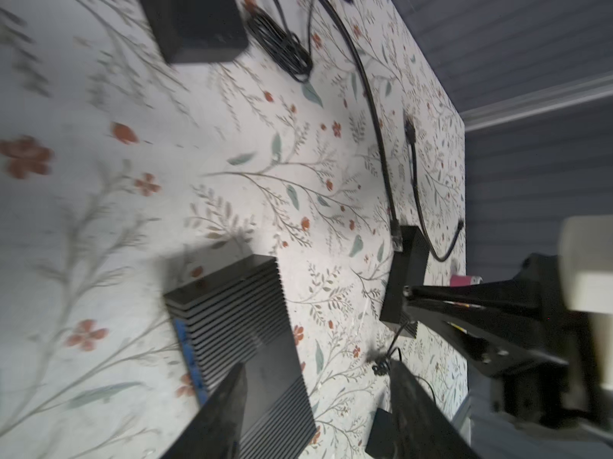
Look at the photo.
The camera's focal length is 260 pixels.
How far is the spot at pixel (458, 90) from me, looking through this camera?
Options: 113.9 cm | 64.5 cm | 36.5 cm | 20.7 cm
64.5 cm
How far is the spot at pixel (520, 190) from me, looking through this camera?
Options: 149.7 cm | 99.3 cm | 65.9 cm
65.9 cm
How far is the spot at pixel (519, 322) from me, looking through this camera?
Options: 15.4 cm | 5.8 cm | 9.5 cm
15.4 cm
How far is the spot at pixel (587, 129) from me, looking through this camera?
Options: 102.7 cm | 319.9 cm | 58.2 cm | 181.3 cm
58.2 cm
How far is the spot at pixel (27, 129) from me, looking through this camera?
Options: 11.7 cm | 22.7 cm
11.7 cm
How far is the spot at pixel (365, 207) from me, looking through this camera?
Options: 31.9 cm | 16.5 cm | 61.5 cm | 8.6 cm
31.9 cm
